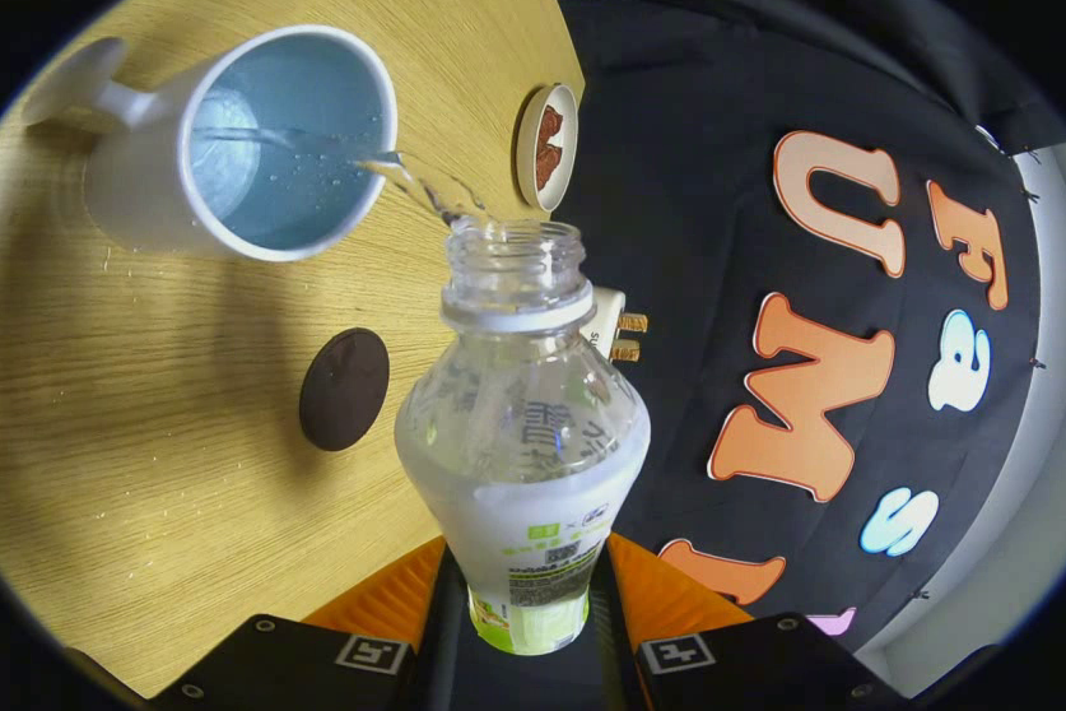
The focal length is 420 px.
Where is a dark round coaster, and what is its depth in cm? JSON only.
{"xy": [347, 377], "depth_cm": 31.1}
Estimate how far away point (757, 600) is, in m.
0.629
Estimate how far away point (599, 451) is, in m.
0.081
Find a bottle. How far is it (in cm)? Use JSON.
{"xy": [522, 422], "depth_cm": 8.0}
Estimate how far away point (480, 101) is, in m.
0.347
